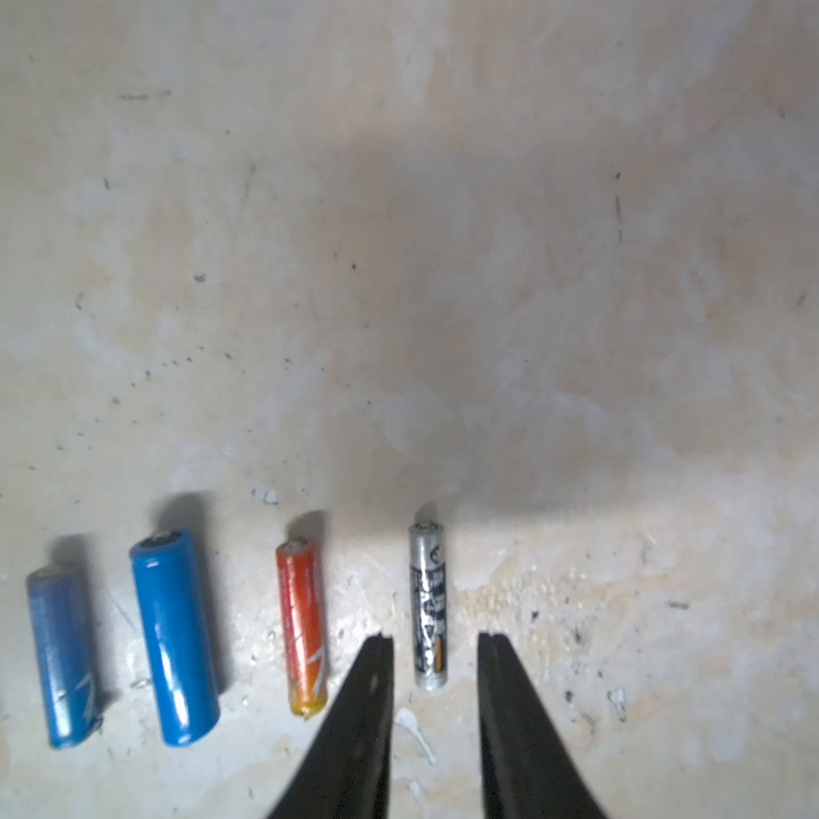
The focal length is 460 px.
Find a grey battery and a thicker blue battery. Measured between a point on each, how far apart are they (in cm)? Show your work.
Grey battery: pixel (427, 533), depth ≈ 12.5 cm
Thicker blue battery: pixel (164, 558), depth ≈ 11.0 cm
Offset in the image plane ≈ 6.4 cm
Depth offset = 12.5 − 11.0 = 1.5 cm
Total distance = √(offset in the image plane² + depth offset²) = √(6.4² + 1.5²) = 6.6 cm
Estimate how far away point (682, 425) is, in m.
0.137
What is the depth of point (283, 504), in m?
0.124
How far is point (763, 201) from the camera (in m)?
0.133
